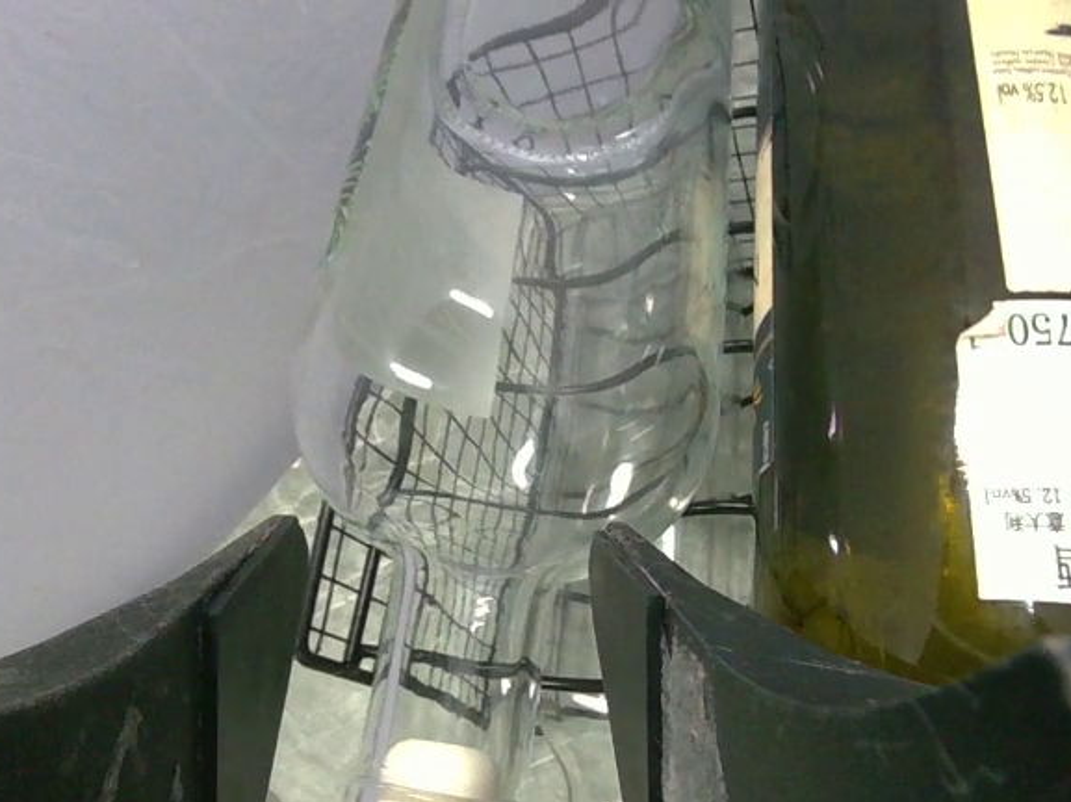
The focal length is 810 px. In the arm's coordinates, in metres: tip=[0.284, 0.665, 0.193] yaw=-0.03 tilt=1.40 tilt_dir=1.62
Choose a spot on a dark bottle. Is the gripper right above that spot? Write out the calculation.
Dark bottle: pixel (865, 372)
Where the gripper would land: (481, 568)
Error right in the picture ~ 0.076 m
Error up in the picture ~ 0.016 m
Picture right, in the arm's axes = (cos(yaw), sin(yaw)) = (cos(-0.03), sin(-0.03)) = (1.000, -0.030)
Picture up, in the arm's axes = (-sin(yaw), cos(yaw)) = (0.030, 1.000)
Move = error right * picture right + error up * picture up = 0.076 * (1.000, -0.030) + 0.016 * (0.030, 1.000) = (0.076, 0.014) m
Goal = tip + move = (0.284, 0.665) + (0.076, 0.014) = (0.360, 0.679) m
Length of the move = sqrt(0.076**2 + 0.014**2) = 0.077 m
Lined up (within 0.02 m)? 0.077 >= 0.02, so no
